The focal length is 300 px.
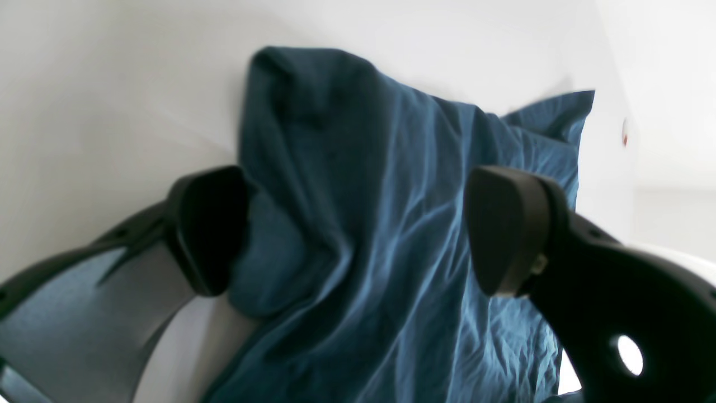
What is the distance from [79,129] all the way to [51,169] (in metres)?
0.013

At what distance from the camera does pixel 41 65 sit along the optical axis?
7.7 cm

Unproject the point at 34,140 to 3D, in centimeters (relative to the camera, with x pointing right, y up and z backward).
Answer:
(-8.5, 1.7, -7.7)

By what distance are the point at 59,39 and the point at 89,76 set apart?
0.41 inches

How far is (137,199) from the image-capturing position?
93mm

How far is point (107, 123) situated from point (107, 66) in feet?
0.053

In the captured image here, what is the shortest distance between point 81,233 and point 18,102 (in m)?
0.036

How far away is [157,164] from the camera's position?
9.6 centimetres

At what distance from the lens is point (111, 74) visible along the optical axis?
87 mm

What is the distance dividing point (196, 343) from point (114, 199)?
0.168ft

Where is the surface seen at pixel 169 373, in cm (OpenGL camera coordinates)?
(-6.4, -5.5, -9.9)

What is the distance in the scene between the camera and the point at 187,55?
0.098 metres

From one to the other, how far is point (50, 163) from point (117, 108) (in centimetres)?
2.2

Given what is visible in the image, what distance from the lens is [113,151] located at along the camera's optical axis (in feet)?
0.290

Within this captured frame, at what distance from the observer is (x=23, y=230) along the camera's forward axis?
7.6cm

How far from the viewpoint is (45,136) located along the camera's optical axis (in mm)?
78

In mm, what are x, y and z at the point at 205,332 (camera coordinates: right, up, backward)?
(-50, -40, -95)

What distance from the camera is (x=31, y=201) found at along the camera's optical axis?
0.077 m
